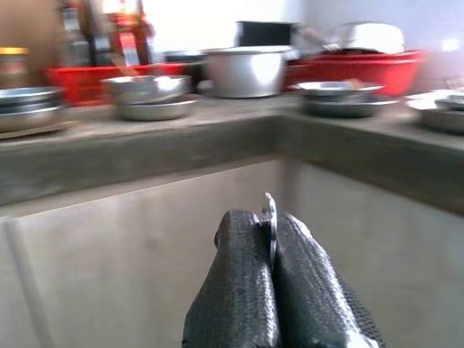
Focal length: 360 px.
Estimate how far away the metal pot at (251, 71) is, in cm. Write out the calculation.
True span ~ 19.3 cm
Opposite edges: (207, 71), (284, 71)
Span in pixels = 284 - 207 = 77 px
Distance = focal length * true span / span in pixels = 360 * 19.3 / 77 = 90.2 cm
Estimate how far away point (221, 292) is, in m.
0.064
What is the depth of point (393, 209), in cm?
56.1
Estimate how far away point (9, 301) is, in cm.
51.2
